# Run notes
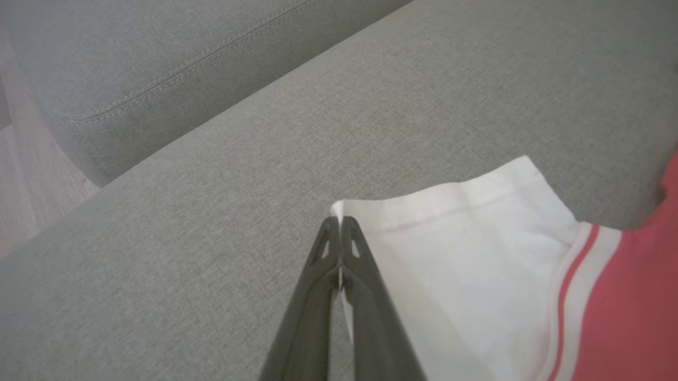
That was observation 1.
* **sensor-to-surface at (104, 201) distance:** 0.163 m
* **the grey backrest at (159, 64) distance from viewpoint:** 0.254 m
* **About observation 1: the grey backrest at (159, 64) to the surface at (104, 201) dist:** 0.169 m
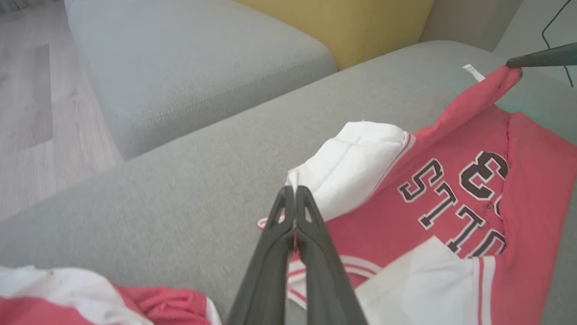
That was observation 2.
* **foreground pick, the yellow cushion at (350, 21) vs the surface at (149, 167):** the surface at (149, 167)
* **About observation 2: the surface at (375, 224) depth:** 0.214 m
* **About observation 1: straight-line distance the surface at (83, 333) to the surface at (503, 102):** 0.279 m
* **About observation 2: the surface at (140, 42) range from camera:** 0.577 m
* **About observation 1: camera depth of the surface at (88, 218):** 0.158 m
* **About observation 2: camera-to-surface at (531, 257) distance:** 0.195 m
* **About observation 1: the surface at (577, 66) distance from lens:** 0.183 m
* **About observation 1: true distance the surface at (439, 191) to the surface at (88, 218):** 0.216 m
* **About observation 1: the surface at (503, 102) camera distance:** 0.170 m
